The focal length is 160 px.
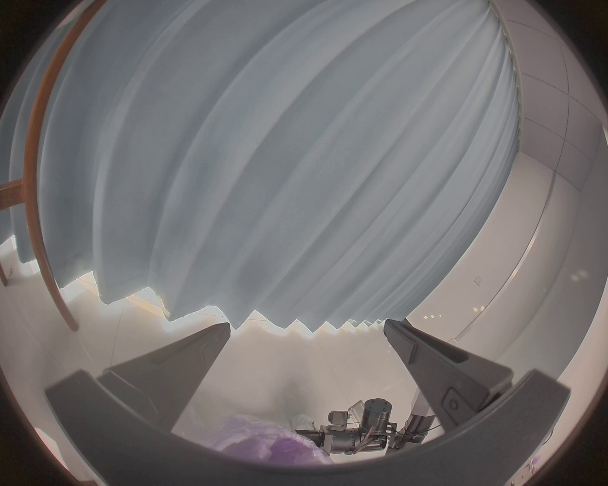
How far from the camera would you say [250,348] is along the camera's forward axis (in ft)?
1.686

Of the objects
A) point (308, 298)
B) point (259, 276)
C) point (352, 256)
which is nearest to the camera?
point (259, 276)

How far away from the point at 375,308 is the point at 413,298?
23.12 inches

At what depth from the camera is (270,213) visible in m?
0.410

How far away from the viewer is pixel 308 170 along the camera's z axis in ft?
1.211

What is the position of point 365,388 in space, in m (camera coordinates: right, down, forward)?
(0.305, 0.722, 0.624)

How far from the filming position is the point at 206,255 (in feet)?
1.090

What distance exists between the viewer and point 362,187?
18.26 inches

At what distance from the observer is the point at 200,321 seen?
47.0 centimetres

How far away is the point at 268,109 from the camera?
21.2 cm

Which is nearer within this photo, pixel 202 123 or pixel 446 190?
pixel 202 123

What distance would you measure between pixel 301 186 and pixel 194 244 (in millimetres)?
269

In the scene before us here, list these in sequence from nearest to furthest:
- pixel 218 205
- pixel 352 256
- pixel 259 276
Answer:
1. pixel 218 205
2. pixel 259 276
3. pixel 352 256

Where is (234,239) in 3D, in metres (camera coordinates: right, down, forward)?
(-0.174, -0.010, 0.390)

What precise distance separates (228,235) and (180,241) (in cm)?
10.6

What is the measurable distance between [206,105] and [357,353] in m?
1.190

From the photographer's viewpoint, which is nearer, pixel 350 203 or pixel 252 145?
pixel 252 145

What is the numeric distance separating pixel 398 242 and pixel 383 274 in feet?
0.683

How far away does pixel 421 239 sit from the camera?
2.268 ft

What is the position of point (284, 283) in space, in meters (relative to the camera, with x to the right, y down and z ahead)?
(-0.073, 0.141, 0.585)

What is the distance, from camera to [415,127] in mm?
359

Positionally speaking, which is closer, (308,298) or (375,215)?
(375,215)

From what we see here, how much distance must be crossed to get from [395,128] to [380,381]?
1156 millimetres
